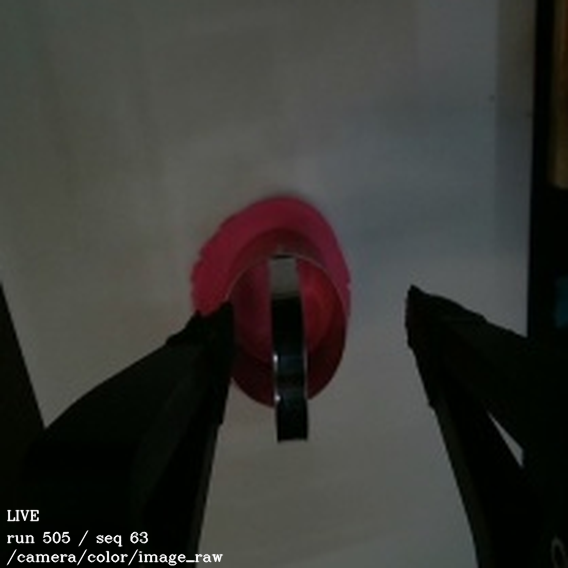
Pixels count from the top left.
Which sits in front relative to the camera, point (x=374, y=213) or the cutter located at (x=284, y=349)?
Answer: The cutter located at (x=284, y=349)
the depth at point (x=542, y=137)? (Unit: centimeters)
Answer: 23.1 cm
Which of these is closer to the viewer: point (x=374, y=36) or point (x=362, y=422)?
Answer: Point (x=374, y=36)
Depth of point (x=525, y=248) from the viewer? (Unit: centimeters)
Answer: 24.8 cm
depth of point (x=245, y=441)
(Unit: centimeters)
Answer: 26.5 cm
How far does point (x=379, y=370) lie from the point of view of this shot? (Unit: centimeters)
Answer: 26.0 cm
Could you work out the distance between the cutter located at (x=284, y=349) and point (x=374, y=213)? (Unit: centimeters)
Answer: 9.3 cm
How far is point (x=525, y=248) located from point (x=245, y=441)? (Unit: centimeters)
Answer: 19.0 cm
